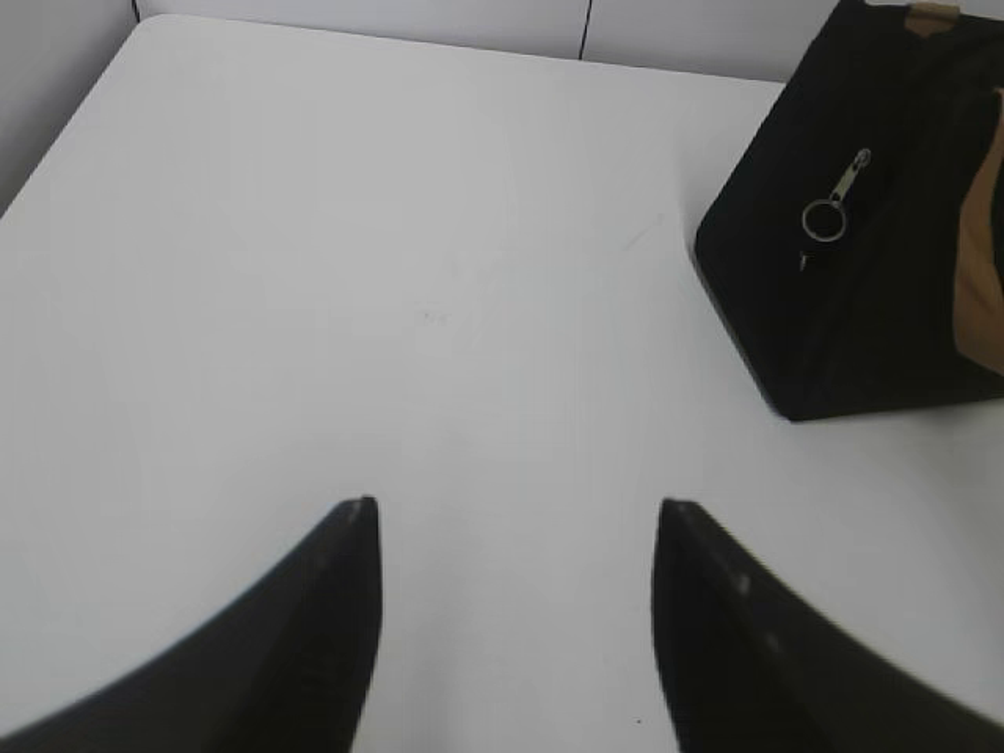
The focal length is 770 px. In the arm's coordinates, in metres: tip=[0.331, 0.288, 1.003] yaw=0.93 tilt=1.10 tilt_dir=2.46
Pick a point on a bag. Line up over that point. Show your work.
Bag: at (849, 251)
Spot straight below the gripper: below the image
Offset right in the image ≈ 0.183 m
Offset up in the image ≈ 0.248 m
Image right, in the arm's axes = (cos(yaw), sin(yaw)) = (cos(0.93), sin(0.93)) = (0.598, 0.802)
Image up, in the arm's axes = (-sin(yaw), cos(yaw)) = (-0.802, 0.598)
Move = offset right * image right + offset up * image up = 0.183 * (0.598, 0.802) + 0.248 * (-0.802, 0.598) = (-0.089, 0.295) m
Target = tip + move = (0.331, 0.288) + (-0.089, 0.295) = (0.242, 0.583) m
Length of the move = sqrt((-0.089)^2 + 0.295^2) = 0.308 m
Lined up before moving (within 0.02 m)? 0.308 >= 0.02, so no
